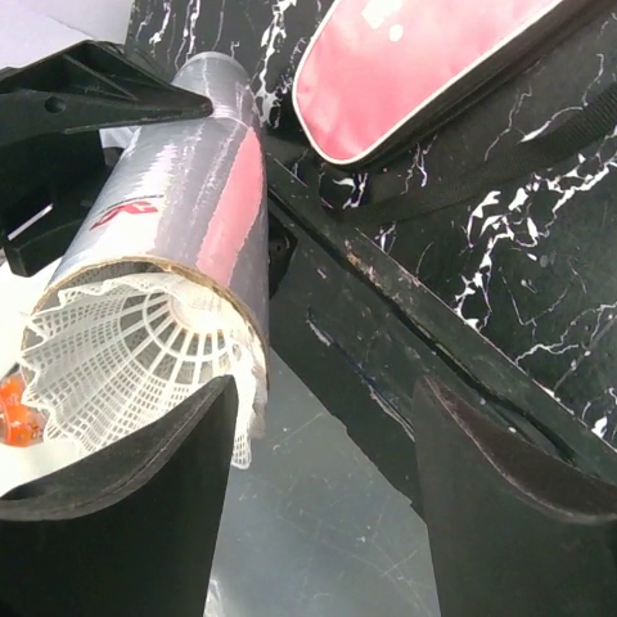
[INFO] jaw tip to the white shuttlecock at (x=142, y=334) distance: 0.06 metres.
